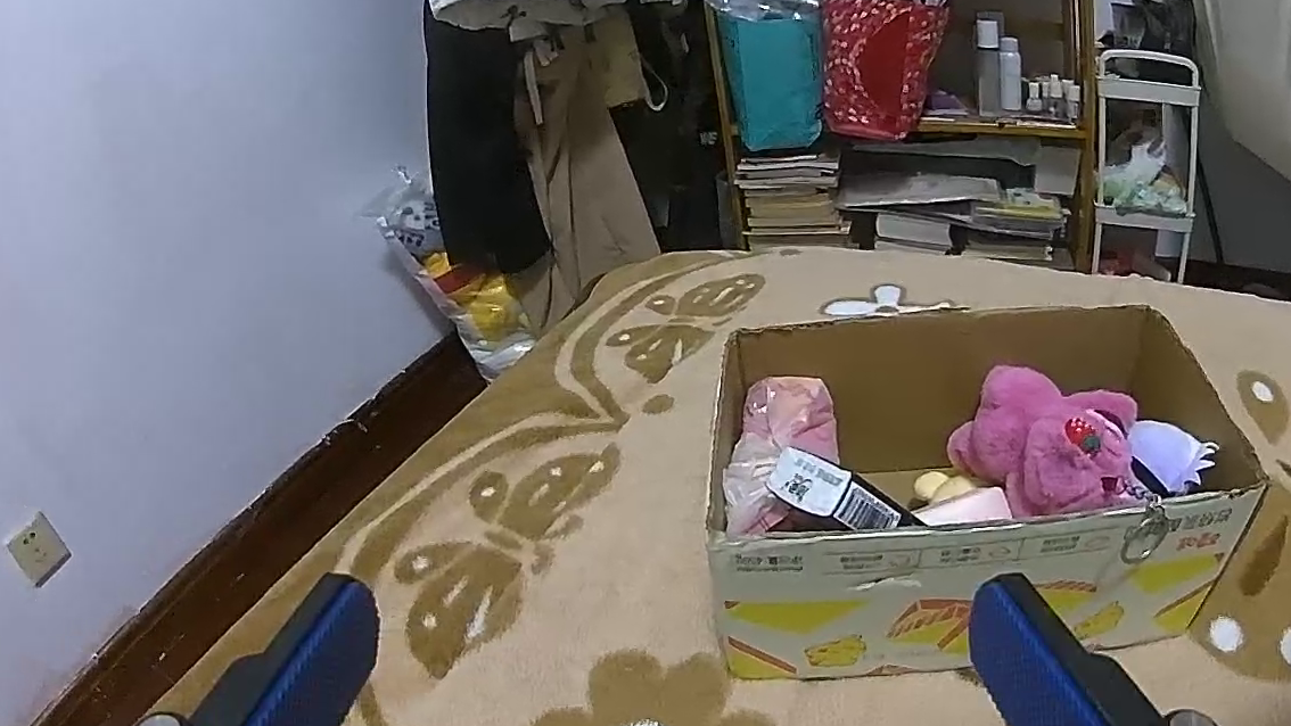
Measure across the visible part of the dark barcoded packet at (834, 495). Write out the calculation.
Actual size ≈ 5.4 cm
Edge pixels: (774, 465), (899, 527)
Apparent size = √((899 − 774)² + (527 − 465)²) = 140 px
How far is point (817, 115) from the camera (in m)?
1.159
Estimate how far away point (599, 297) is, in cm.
74.4
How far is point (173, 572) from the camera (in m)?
0.942
